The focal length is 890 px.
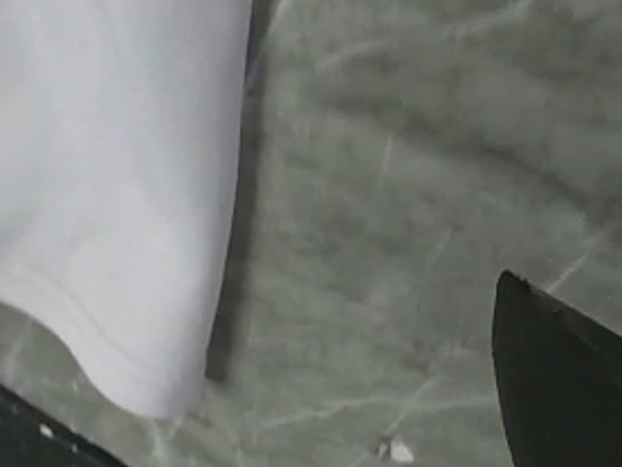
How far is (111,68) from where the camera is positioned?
202 millimetres

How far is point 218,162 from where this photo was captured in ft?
0.66

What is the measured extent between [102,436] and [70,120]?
0.12 m

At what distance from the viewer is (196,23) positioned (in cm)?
17.8

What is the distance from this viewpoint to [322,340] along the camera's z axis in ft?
0.72

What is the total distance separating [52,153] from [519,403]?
0.15 metres

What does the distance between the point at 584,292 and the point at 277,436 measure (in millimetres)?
107

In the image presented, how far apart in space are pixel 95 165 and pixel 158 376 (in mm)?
57

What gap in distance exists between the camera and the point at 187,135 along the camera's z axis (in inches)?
7.71

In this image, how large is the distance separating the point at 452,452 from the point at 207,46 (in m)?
0.11

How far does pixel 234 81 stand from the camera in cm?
18.8

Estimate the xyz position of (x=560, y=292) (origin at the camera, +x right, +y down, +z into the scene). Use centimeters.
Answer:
(4.9, 1.1, 17.7)

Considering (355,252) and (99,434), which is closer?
(355,252)

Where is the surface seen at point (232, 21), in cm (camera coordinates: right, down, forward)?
(-1.6, -4.4, 17.9)

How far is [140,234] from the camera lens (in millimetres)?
222

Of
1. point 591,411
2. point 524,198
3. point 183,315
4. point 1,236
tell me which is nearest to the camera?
point 591,411

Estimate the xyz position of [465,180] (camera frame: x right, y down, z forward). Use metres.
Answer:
(0.030, -0.010, 0.174)

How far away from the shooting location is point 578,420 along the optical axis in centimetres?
10.9

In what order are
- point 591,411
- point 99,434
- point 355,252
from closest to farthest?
1. point 591,411
2. point 355,252
3. point 99,434

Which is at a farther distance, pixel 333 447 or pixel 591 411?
pixel 333 447

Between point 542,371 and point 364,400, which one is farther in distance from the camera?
point 364,400

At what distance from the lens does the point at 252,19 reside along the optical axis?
18.0 centimetres

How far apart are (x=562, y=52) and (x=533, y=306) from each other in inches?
1.93
